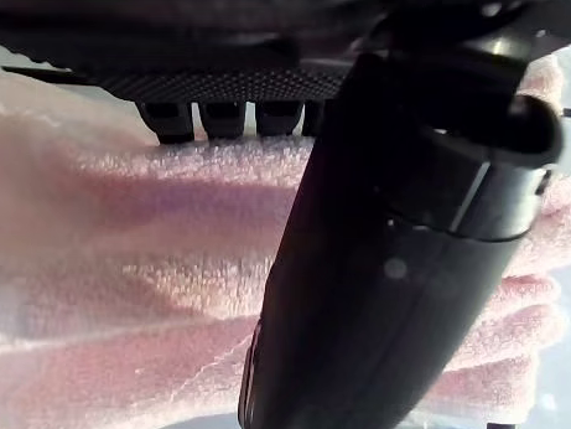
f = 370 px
Operator: How far from the spot at pixel (217, 92) is the spot at pixel (175, 407) in inches?
Robot: 5.1 inches
Operator: From the camera, how far is the spot at pixel (175, 407) in inches?
Robot: 6.0 inches
Operator: Give me the depth of the spot at pixel (224, 68). Report lengths in inches.
Robot: 2.5 inches
Operator: Taking the spot at pixel (312, 39) as the reference, how far behind it is the spot at pixel (456, 413) in depth in inches?
Robot: 5.4 inches
